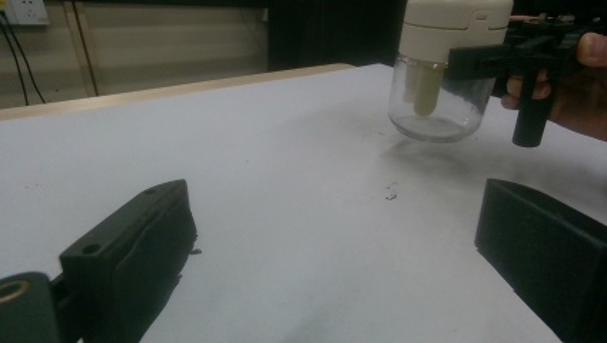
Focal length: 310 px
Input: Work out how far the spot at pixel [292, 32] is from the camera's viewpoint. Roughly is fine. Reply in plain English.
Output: 142 cm.
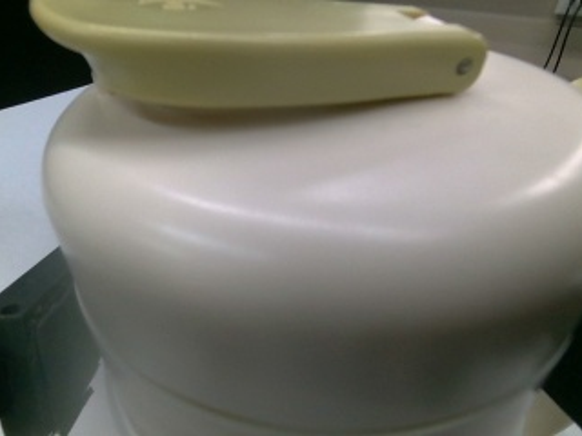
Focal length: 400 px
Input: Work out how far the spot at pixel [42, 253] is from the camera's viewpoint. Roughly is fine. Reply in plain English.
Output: 20 cm.
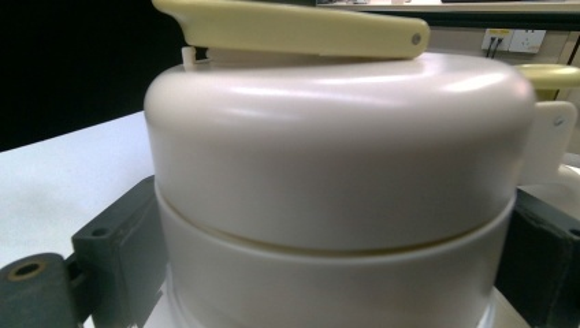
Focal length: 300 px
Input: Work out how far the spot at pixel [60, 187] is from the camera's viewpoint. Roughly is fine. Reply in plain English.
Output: 27 cm.
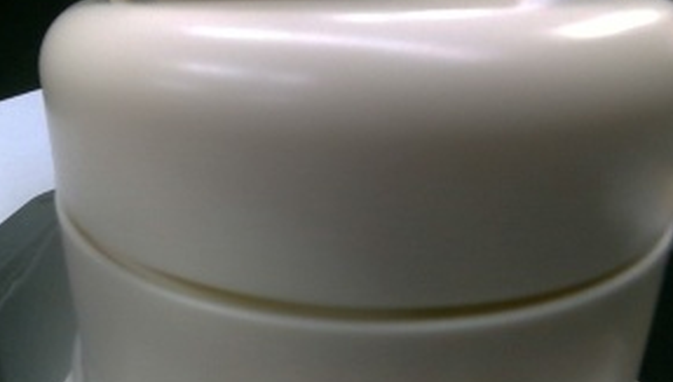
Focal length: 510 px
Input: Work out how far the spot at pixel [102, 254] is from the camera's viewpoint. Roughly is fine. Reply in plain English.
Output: 6 cm.
